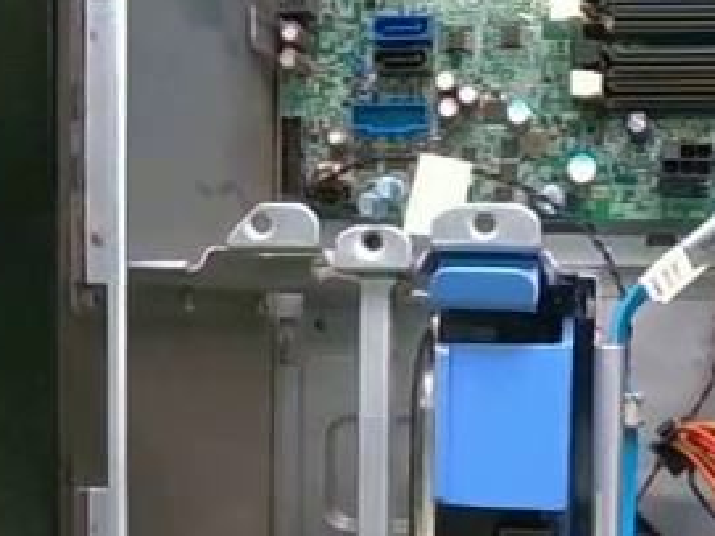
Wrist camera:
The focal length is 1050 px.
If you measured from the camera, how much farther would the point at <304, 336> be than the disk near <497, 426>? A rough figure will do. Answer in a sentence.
I'd say 7 inches.
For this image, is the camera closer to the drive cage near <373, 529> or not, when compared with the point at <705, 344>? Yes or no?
Yes
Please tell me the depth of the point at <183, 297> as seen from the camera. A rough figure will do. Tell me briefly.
Close to 10 inches.
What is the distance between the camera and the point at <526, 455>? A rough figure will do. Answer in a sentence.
The point at <526, 455> sits about 6 inches away.
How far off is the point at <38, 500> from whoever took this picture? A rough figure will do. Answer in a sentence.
It's 6 inches away.
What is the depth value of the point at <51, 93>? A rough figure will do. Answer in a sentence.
I'd say 7 inches.
